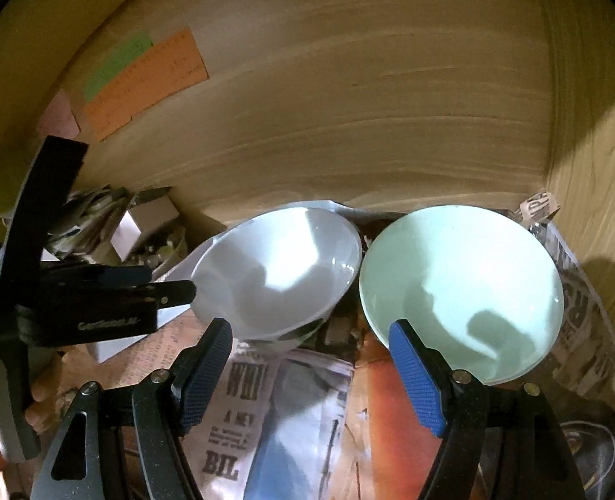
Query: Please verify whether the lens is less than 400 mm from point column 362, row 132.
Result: Yes
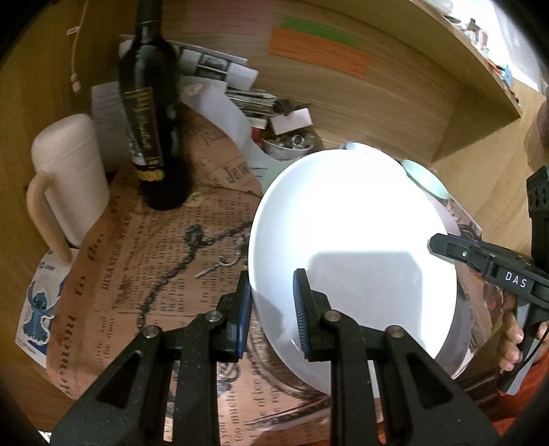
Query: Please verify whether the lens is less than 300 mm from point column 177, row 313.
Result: Yes
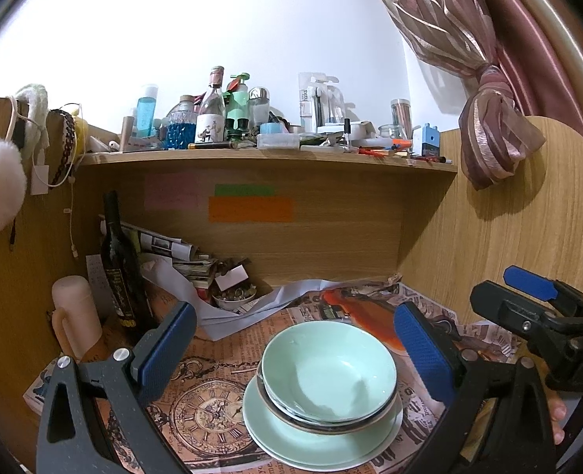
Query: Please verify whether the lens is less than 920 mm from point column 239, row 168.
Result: Yes
